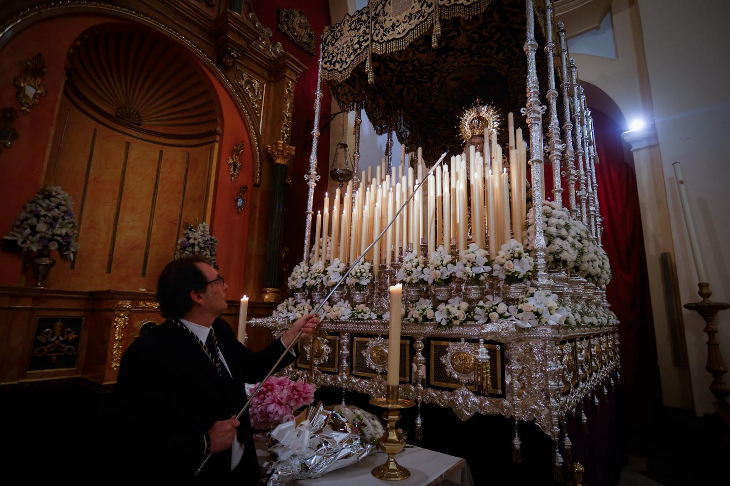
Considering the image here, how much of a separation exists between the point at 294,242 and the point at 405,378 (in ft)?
11.6

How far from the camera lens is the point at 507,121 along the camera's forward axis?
16.3 ft

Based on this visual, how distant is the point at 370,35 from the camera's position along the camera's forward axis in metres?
3.59

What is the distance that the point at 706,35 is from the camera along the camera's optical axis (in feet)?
13.7

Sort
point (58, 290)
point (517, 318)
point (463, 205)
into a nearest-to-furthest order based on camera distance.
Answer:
point (517, 318), point (463, 205), point (58, 290)

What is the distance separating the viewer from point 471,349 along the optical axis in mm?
2021

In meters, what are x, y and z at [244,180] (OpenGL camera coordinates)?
(-1.61, 0.84, -4.76)

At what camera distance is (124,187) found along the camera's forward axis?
4.40 meters

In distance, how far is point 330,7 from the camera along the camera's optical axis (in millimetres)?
6930

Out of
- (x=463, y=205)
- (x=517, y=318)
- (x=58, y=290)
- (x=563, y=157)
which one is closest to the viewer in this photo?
(x=517, y=318)

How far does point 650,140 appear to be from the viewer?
479 cm

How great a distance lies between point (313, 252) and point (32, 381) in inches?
103

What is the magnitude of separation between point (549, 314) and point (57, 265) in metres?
4.62

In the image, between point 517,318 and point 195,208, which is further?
point 195,208

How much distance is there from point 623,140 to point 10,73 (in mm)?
7364

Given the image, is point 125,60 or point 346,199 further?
point 125,60

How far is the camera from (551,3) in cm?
343

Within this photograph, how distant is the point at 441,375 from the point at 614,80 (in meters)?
5.62

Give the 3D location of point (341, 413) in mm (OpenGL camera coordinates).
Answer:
(-98, -726, -1518)

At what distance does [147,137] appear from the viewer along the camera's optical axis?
15.1 feet

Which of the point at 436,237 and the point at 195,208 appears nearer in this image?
the point at 436,237

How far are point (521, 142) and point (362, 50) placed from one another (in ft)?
6.55

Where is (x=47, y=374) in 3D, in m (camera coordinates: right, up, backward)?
(-2.83, -1.17, -3.17)
